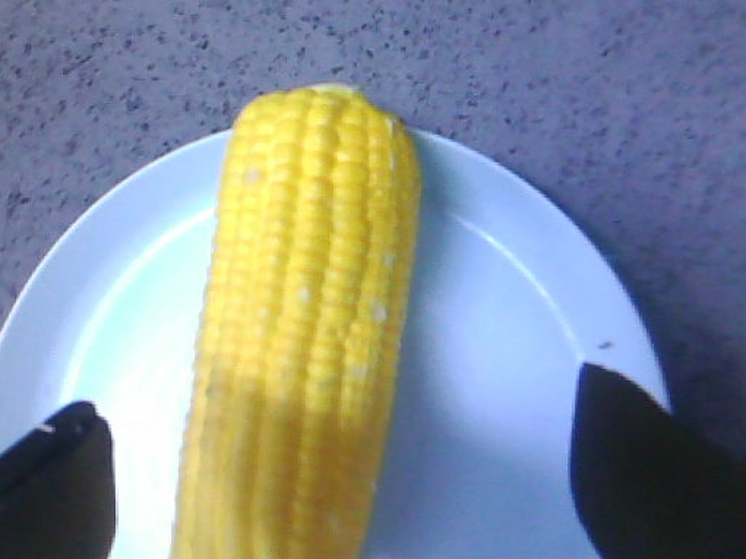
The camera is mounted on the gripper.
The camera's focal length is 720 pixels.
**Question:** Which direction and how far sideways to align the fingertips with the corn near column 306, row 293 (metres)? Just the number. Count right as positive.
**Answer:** -0.009

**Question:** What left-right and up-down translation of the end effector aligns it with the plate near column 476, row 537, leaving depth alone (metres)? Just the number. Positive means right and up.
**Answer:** (0.034, -0.066)

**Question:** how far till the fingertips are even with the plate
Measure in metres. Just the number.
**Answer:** 0.054

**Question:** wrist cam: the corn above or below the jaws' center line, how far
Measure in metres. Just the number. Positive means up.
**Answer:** 0.005

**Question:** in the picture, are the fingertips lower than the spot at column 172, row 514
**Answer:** no

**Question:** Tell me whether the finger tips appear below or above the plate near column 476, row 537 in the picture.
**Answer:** above

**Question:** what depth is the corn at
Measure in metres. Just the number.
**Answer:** 0.161

